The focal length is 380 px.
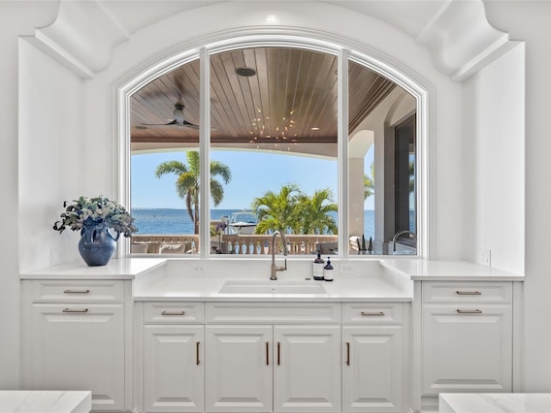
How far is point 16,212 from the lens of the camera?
2.30 meters

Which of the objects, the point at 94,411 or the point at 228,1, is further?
the point at 228,1

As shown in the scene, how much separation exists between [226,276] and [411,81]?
215 cm

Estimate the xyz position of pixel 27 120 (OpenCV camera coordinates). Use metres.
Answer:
(-1.56, -0.54, 2.38)

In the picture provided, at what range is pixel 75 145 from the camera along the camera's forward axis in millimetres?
2906

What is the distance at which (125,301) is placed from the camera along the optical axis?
232cm

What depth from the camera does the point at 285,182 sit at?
313 centimetres

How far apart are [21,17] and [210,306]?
2.11 m

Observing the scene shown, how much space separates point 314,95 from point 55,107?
1.94 m

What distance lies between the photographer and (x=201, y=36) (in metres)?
2.99

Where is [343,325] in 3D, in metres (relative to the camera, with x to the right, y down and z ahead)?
(0.42, 0.73, 2.30)

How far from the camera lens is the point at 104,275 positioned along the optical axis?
7.59 ft

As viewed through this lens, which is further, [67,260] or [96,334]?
[67,260]

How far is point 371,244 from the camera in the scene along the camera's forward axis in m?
3.13

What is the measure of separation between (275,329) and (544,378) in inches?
65.1

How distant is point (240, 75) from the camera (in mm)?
3150

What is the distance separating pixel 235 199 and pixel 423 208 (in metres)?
1.54

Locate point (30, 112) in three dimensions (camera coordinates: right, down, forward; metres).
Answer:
(-1.56, -0.60, 2.40)

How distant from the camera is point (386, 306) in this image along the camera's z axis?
2323 millimetres

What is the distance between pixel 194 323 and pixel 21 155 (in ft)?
4.87

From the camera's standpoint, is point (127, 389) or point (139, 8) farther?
point (139, 8)
